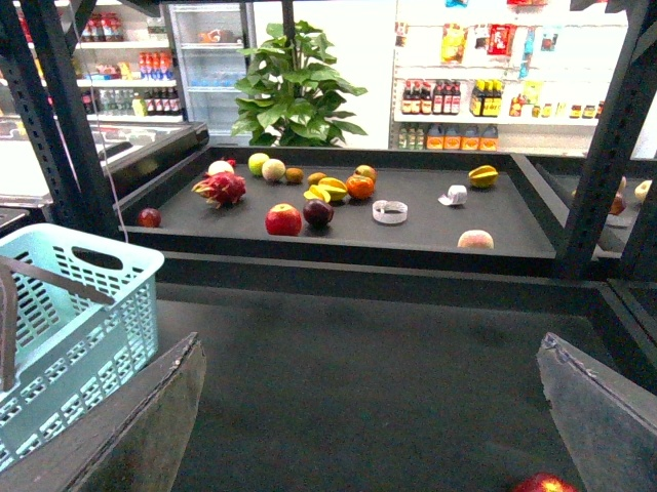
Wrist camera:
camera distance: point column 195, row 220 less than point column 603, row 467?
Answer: no
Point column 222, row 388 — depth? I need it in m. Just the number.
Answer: 0.658
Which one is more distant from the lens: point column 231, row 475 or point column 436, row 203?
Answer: point column 436, row 203
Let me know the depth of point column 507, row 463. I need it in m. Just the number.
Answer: 0.538
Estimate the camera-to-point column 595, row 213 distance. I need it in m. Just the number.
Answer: 0.725
